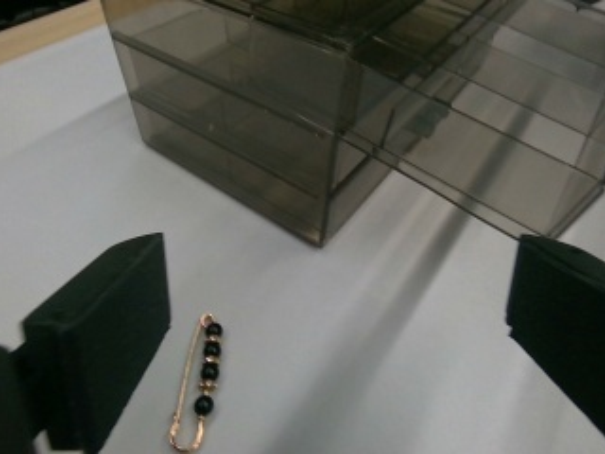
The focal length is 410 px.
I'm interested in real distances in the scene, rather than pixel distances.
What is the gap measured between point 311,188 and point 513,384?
120 millimetres

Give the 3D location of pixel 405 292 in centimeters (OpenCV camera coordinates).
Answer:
(4.9, 3.1, 19.7)

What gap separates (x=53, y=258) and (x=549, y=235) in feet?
0.691

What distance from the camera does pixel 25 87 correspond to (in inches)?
11.16

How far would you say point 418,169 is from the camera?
145 millimetres

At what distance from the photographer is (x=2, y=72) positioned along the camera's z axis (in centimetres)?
29.3

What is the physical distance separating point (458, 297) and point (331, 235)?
0.225ft

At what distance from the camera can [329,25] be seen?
0.140 meters

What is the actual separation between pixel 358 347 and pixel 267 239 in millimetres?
71

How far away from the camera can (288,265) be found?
8.00 inches

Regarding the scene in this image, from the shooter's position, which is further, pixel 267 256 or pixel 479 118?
pixel 479 118

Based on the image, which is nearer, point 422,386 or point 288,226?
point 422,386

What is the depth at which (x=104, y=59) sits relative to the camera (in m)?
0.312

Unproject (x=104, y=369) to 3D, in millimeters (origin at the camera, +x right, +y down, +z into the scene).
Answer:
(-34, 24, 69)

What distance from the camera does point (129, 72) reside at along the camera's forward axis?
212 mm

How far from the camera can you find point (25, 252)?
0.653 feet

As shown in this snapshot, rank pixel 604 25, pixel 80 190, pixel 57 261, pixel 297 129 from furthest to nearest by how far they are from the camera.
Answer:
pixel 604 25, pixel 80 190, pixel 57 261, pixel 297 129
